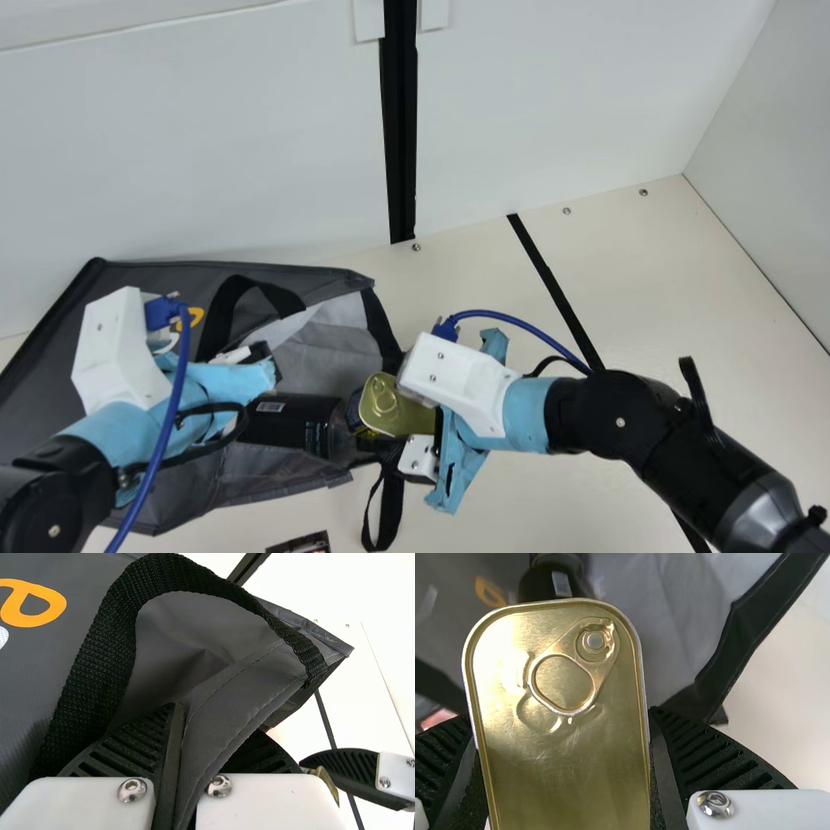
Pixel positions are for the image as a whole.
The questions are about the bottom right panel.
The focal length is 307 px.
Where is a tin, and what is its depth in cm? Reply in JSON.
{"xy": [571, 780], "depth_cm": 9.6}
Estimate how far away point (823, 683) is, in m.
0.32
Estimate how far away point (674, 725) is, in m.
0.10
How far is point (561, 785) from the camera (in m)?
0.10
